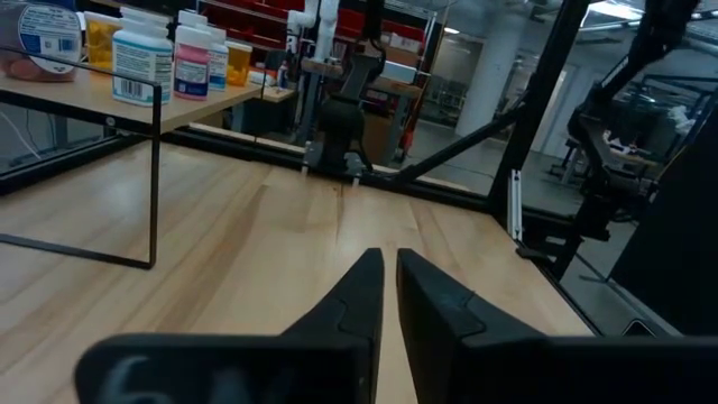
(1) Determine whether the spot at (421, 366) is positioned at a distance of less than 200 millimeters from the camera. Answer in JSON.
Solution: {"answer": true}
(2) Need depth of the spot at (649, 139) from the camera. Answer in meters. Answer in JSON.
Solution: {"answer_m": 4.685}
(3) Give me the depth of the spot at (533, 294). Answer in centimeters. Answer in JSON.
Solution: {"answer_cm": 51.2}
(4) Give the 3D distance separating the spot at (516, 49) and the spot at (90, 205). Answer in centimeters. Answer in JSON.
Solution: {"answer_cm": 503.6}
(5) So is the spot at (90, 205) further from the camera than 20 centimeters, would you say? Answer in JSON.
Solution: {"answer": true}
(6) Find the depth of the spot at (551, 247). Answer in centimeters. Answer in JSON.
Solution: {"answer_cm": 80.9}
